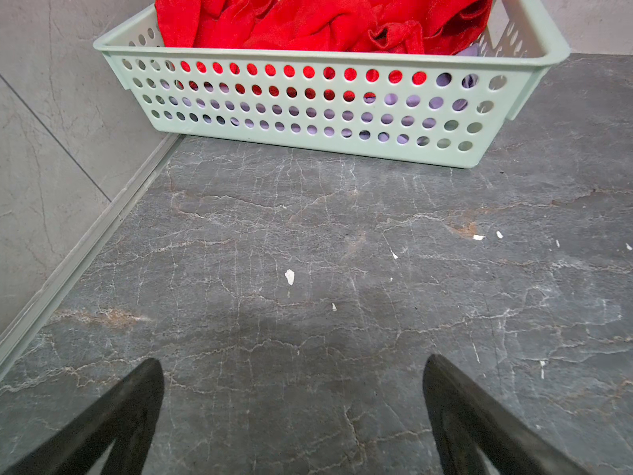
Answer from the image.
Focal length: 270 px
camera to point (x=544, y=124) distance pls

Around 25.7 centimetres.

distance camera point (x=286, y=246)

Roughly 19.0 centimetres from the viewpoint.

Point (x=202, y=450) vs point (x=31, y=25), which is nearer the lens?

Point (x=202, y=450) is nearer.

